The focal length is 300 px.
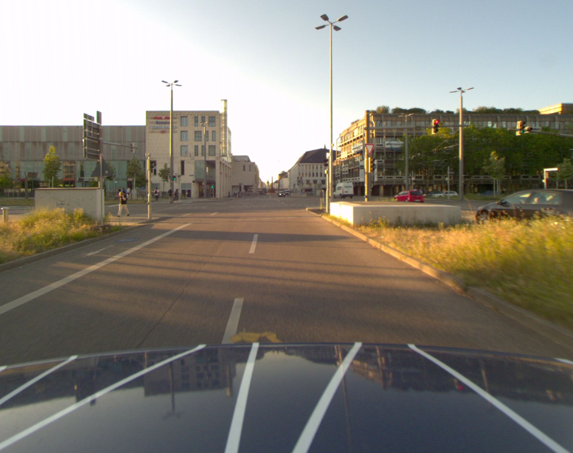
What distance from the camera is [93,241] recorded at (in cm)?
919

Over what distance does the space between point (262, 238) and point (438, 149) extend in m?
69.0

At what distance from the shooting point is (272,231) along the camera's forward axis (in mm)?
11702

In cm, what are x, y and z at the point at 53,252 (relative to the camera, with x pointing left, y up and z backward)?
(629, -72, -766)

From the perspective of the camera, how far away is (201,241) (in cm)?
958

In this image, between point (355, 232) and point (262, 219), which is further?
point (262, 219)

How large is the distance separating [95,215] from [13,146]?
78.4 m

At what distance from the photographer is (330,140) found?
22.8 metres

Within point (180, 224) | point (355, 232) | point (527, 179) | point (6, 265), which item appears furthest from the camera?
point (527, 179)

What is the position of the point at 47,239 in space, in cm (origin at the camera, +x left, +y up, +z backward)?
(704, -39, -831)

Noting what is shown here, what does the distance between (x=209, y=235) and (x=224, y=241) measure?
4.57 feet

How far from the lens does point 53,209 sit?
11.9m

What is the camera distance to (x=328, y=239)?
32.0 ft

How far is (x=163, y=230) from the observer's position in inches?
482

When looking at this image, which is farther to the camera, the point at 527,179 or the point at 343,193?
the point at 527,179

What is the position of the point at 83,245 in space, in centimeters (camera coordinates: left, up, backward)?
(603, -59, -852)

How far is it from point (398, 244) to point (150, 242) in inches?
292

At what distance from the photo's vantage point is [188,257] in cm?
753

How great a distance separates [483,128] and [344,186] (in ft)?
138

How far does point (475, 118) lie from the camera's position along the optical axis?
261 feet

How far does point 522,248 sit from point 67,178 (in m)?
82.9

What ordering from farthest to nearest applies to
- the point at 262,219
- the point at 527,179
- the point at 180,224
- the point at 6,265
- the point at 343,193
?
1. the point at 527,179
2. the point at 343,193
3. the point at 262,219
4. the point at 180,224
5. the point at 6,265

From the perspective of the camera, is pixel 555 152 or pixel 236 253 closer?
pixel 236 253
